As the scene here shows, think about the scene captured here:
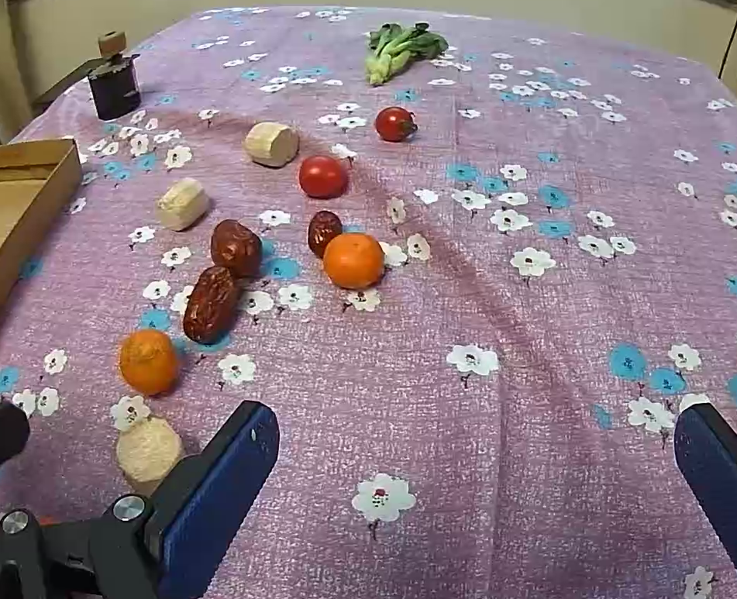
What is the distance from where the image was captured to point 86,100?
1.621ft

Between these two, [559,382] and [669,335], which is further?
[669,335]

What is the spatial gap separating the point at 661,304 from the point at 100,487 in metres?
0.327

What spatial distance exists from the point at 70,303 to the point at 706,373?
15.45 inches

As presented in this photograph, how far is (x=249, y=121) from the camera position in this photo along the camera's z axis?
386 mm

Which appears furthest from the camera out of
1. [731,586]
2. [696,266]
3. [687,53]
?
[687,53]

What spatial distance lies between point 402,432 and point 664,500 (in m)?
0.125

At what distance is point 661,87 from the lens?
0.485 m

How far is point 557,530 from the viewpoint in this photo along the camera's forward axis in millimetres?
171

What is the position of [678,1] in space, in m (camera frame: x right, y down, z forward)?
(0.833, -0.855, 0.941)

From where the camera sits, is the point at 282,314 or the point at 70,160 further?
the point at 70,160

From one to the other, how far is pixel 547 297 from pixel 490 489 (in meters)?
0.122

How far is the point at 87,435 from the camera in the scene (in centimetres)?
21.3

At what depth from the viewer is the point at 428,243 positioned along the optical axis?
0.279 meters

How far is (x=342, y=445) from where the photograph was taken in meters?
0.209

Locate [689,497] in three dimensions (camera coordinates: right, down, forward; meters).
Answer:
(0.139, 0.095, 0.168)

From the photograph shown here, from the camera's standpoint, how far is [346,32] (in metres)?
0.595

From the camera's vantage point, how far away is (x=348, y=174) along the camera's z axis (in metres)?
0.331

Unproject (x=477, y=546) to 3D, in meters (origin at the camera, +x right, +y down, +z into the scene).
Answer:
(0.037, 0.096, 0.164)

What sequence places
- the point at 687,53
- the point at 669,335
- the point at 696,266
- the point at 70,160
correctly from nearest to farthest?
the point at 669,335
the point at 696,266
the point at 70,160
the point at 687,53

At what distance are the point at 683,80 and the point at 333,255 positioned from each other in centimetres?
57.5

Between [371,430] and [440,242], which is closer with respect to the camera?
[371,430]

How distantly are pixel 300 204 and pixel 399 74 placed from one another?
0.252 meters
